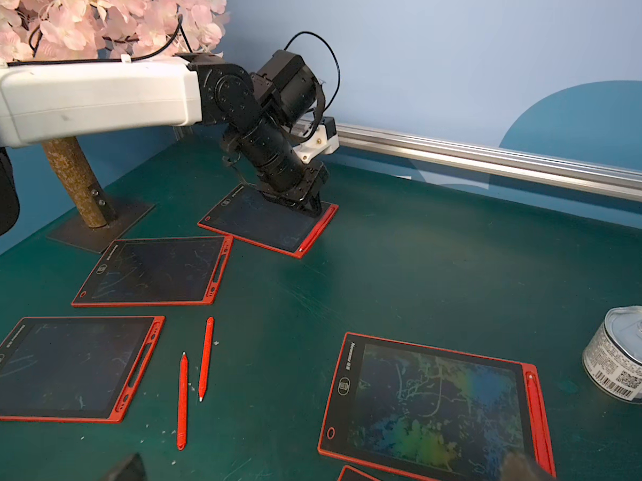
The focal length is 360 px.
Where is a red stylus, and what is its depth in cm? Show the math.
Pixel: (184, 365)
Edge pixels: (181, 449), (184, 352)
Span in pixels = √((184 − 181)² + (449 − 352)²) = 97 px
Actual span ≈ 11.5 cm
Distance from the camera = focal length × actual span ÷ span in pixels = 360 × 11.5 ÷ 97 = 42.7 cm
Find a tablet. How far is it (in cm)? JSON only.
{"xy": [66, 368], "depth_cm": 47.1}
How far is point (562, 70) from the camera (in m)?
0.516
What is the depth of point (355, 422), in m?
0.396
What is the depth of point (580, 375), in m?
0.413
